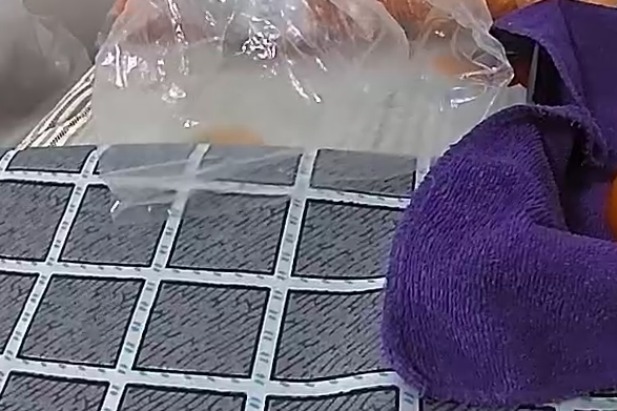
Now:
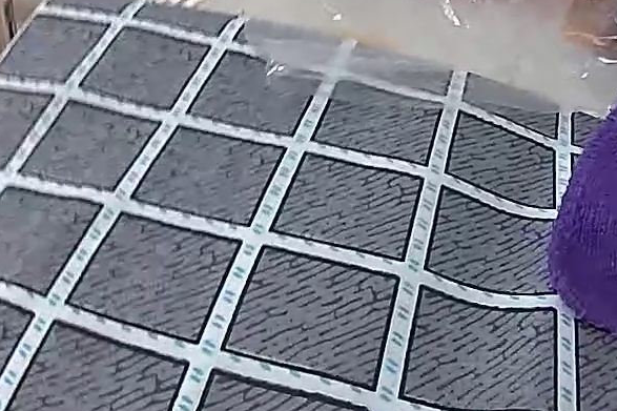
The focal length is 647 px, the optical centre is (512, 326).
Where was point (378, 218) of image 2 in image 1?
[227, 338]
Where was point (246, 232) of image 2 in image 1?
[112, 374]
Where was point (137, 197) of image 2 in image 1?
[22, 354]
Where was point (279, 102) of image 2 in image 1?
[137, 230]
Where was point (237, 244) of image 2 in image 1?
[105, 386]
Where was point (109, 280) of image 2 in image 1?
out of view
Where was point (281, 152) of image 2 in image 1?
[140, 285]
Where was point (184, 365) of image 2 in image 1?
out of view
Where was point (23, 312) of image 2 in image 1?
out of view
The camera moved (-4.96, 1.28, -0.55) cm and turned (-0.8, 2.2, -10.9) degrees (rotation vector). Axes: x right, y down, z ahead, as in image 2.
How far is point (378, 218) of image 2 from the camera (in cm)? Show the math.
Match in image 1: (227, 338)
Lens distortion: too large to triangulate
Depth by eye ≈ 17.6 cm
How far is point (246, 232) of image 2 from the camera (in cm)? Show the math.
Match in image 1: (112, 374)
Lens distortion: too large to triangulate
Depth by eye ≈ 15.8 cm
